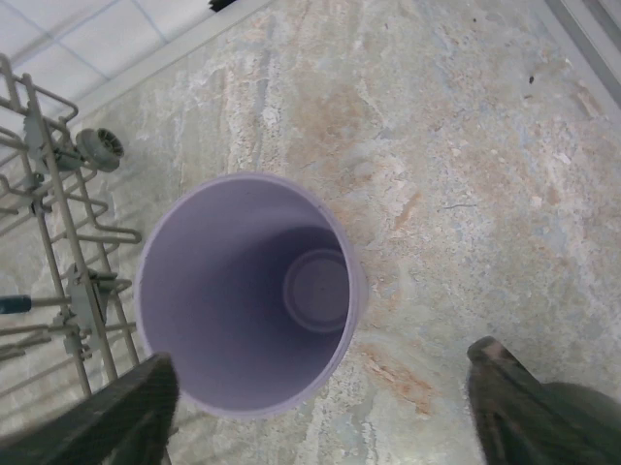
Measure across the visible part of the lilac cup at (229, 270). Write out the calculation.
Real span ≈ 8.5 cm
Endpoints: (175, 205), (323, 383)
Span in the image = √((323 − 175)² + (383 − 205)²) = 231 px
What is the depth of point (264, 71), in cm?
29.4
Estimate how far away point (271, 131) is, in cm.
28.4
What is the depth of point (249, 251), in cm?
20.3
